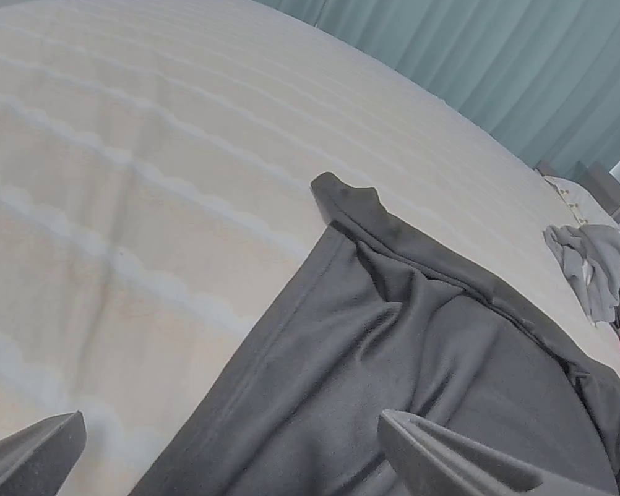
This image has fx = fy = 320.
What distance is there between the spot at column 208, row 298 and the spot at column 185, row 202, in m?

About 0.073 m

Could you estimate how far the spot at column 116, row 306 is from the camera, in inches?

About 5.3 in

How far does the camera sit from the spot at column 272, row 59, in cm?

About 50.6 cm

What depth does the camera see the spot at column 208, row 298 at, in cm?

About 16.3 cm

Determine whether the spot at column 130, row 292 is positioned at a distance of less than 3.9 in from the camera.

No

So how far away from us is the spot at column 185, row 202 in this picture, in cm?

About 19.9 cm

